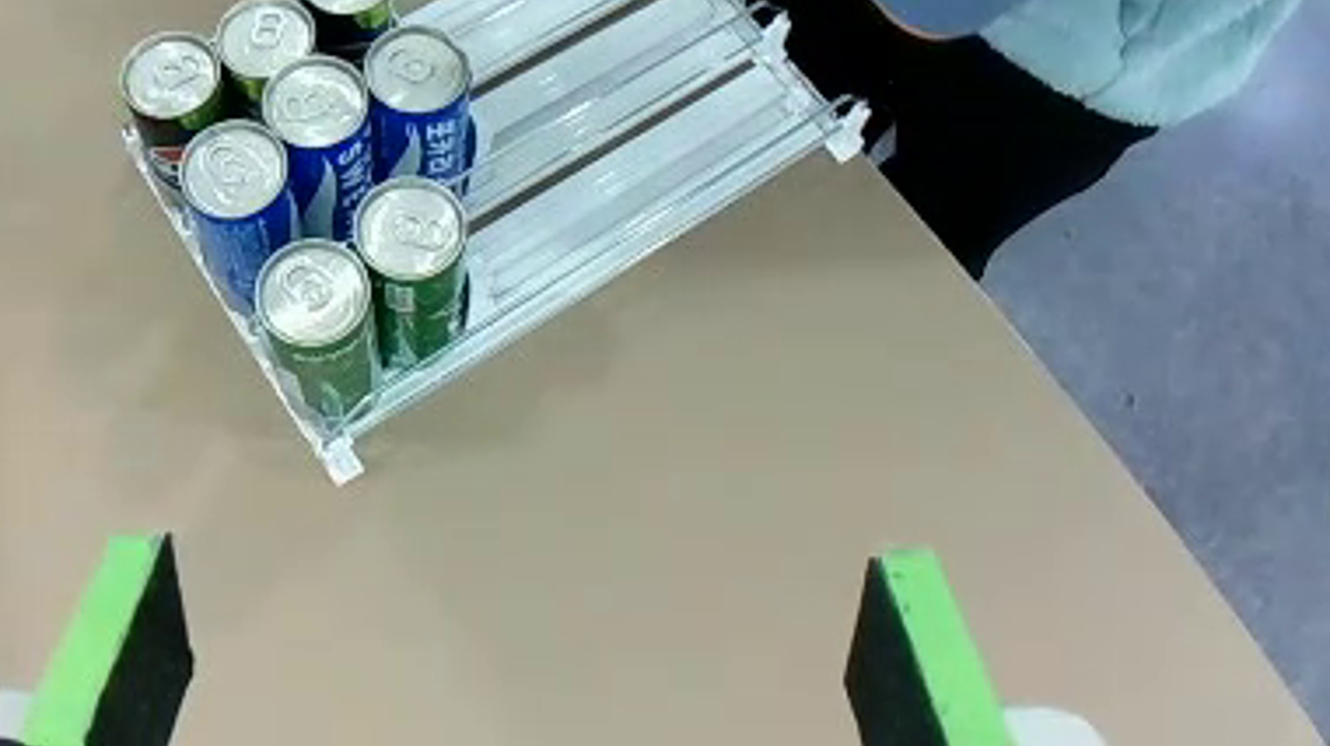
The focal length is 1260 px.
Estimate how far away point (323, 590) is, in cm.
63.8
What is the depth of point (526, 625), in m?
0.63
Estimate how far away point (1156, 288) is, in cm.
173.2
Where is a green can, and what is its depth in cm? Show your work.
Position in the image: (411, 229)
Edge pixels: (371, 279), (464, 259)
Span in the image = sqrt((464 - 371)^2 + (279 - 259)^2) = 95 px
Physical span: about 4.3 cm
Depth = focal length * physical span / span in the image = 1260 * 4.3 / 95 = 57.0 cm
